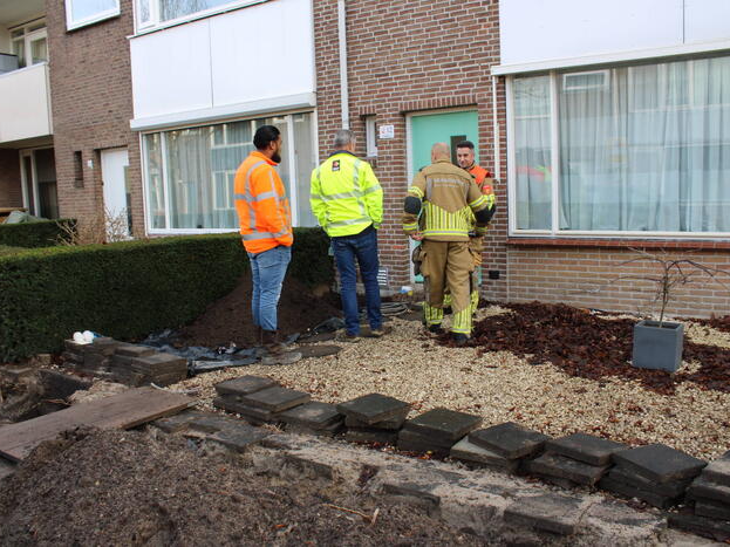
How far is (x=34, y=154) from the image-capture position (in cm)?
1980

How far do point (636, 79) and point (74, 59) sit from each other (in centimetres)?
1125

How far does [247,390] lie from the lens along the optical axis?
213 inches

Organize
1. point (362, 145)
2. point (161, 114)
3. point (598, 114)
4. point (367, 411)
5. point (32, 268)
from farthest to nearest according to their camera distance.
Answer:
point (161, 114) → point (362, 145) → point (598, 114) → point (32, 268) → point (367, 411)

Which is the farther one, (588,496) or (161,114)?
(161,114)

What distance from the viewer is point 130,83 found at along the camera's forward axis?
1367 cm

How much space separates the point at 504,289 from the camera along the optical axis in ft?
29.7

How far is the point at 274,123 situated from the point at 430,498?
8.83 meters

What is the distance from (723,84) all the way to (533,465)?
5.52 meters

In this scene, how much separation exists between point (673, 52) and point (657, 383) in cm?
391

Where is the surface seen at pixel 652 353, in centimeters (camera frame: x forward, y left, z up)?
(580, -226, -63)

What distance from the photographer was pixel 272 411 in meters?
5.04

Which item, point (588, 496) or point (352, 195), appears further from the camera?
point (352, 195)

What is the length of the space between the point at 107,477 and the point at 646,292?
20.5 feet

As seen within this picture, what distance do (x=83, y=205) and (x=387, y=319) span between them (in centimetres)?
928

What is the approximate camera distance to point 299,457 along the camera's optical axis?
14.0 feet

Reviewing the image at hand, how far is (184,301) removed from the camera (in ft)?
27.7

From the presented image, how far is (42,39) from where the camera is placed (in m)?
19.2

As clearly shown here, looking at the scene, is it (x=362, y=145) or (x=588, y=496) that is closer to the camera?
(x=588, y=496)

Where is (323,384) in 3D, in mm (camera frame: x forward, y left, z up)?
(5992, 331, -901)

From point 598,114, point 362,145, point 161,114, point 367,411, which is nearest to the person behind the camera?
point 367,411

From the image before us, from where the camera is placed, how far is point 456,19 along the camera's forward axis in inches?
361

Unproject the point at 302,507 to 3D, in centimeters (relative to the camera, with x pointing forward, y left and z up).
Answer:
(359, 30, -113)
